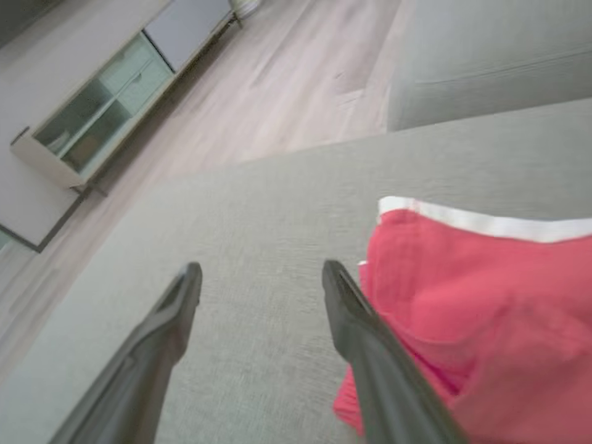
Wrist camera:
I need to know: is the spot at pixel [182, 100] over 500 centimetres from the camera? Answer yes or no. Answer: no
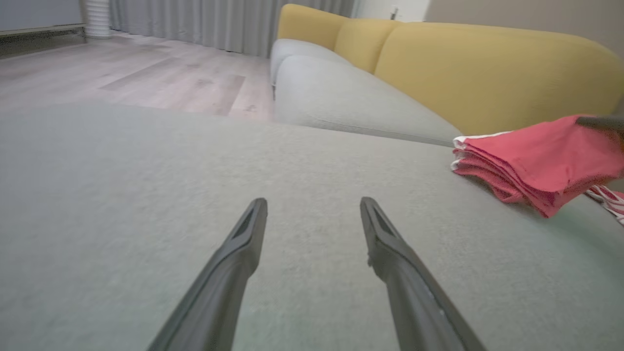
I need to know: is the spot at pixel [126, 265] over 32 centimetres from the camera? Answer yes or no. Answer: no
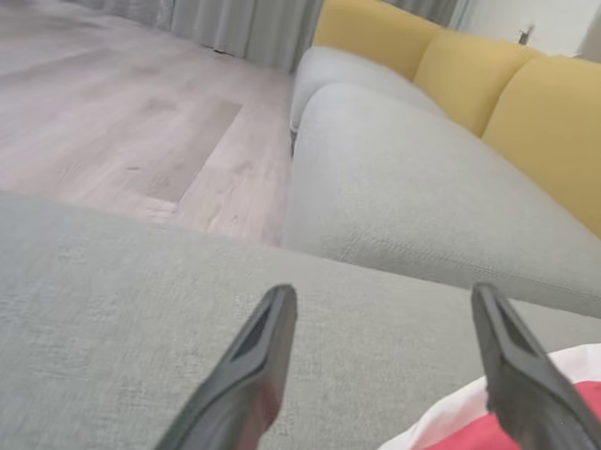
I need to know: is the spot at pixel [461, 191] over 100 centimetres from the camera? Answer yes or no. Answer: no
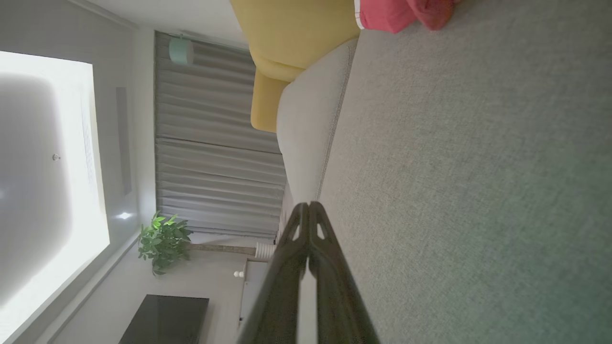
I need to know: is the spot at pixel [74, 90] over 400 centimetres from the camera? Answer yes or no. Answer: no
